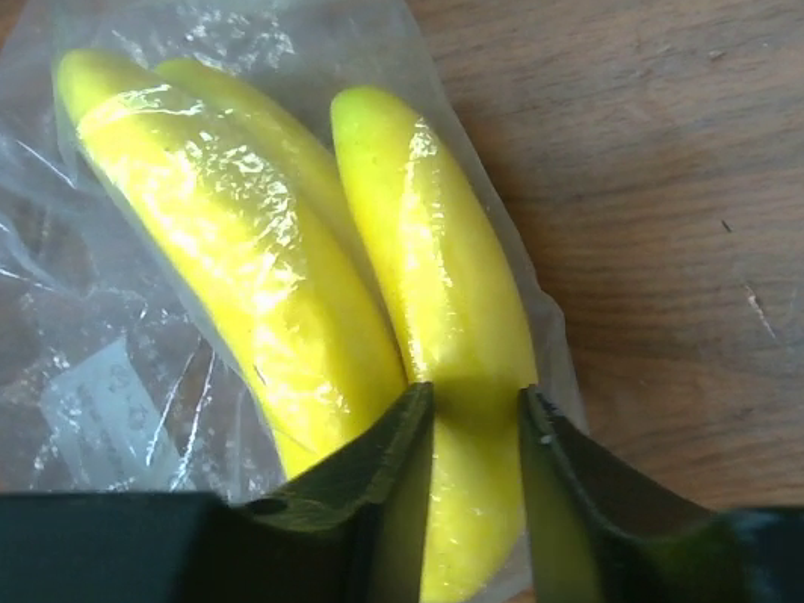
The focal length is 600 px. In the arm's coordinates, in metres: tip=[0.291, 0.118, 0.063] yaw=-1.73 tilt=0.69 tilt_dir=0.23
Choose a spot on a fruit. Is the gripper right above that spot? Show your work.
Fruit: pixel (449, 292)
Going straight down, the gripper lands at: (475, 395)
Offset right in the image ≈ -0.005 m
Offset up in the image ≈ 0.027 m
Image right, in the arm's axes = (cos(yaw), sin(yaw)) = (cos(-1.73), sin(-1.73)) = (-0.159, -0.987)
Image up, in the arm's axes = (-sin(yaw), cos(yaw)) = (0.987, -0.159)
Move = offset right · image right + offset up · image up = -0.005 · (-0.159, -0.987) + 0.027 · (0.987, -0.159) = (0.027, 0.001) m
Goal = tip + move = (0.291, 0.118) + (0.027, 0.001) = (0.318, 0.119) m
Length of the move = √(0.027² + 0.001²) = 0.027 m
Lined up (within 0.02 m)? 0.027 ≥ 0.02, so no
